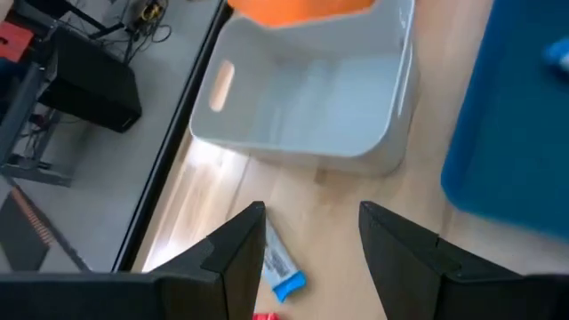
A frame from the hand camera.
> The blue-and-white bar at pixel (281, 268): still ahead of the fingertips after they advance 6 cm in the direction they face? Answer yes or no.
Yes
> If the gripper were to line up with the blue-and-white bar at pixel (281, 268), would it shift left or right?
Left
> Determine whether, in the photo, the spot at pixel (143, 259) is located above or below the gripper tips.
Below
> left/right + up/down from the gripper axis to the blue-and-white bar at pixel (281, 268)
Left 1.6 cm / down 12.3 cm
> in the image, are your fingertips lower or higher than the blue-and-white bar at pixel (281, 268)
Higher
